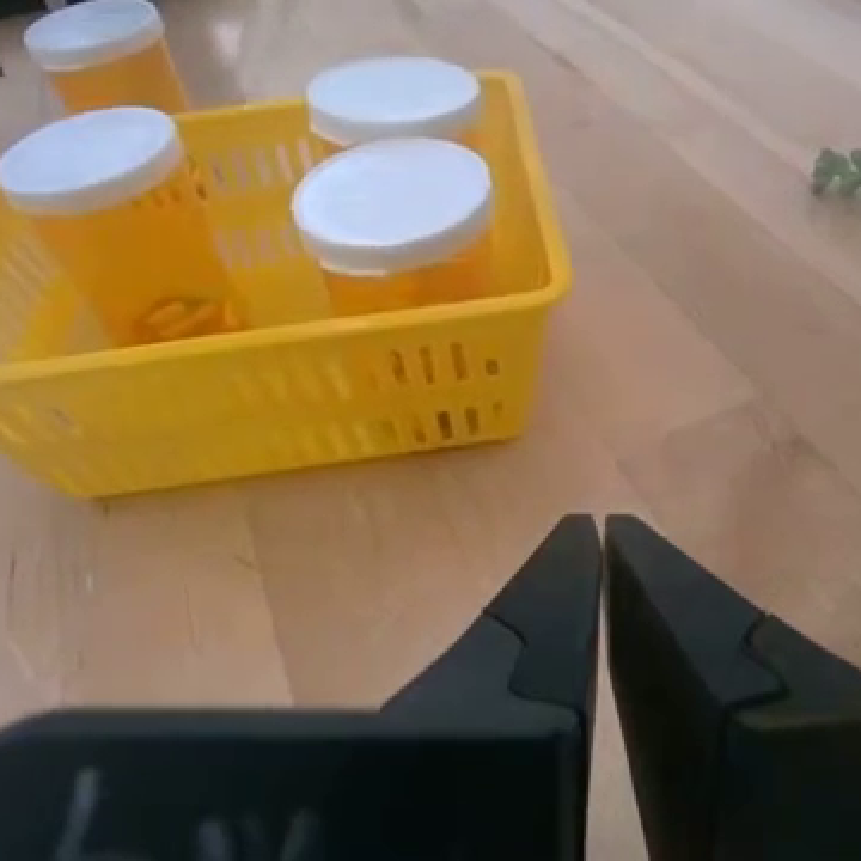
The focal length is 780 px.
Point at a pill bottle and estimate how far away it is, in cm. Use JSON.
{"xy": [94, 178], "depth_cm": 19.4}
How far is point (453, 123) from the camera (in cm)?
19.7
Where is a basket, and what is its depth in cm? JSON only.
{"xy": [319, 391], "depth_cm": 18.6}
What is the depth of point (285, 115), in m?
0.241
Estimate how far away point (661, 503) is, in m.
0.199
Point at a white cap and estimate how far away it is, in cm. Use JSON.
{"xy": [393, 202], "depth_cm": 17.6}
